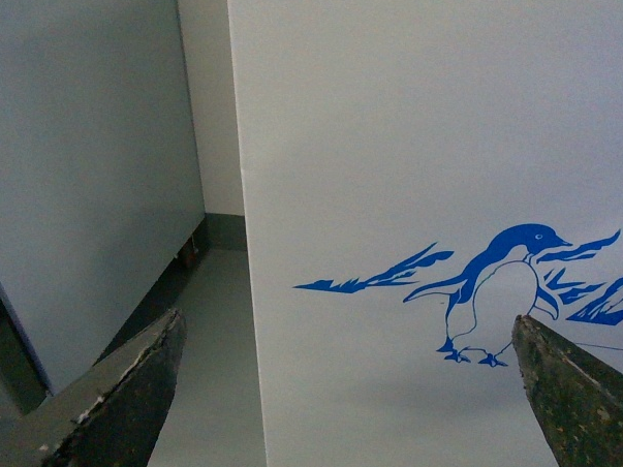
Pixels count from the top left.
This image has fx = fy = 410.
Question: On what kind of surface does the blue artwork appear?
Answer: The blue artwork appears on a smooth, upright white panel.

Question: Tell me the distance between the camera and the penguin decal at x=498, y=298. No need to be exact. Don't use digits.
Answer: two hundred ninety-nine millimetres

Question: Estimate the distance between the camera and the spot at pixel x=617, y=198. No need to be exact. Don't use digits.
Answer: two hundred forty-eight millimetres

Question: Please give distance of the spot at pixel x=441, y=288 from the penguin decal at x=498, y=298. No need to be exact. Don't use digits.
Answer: forty-one millimetres

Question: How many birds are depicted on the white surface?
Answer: One bird

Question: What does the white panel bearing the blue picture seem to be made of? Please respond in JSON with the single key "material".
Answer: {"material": "painted metal"}

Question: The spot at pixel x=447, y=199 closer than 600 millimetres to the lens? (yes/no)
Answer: yes

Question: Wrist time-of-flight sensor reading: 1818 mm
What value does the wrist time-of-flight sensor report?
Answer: The wrist time-of-flight sensor reports 1818 mm.

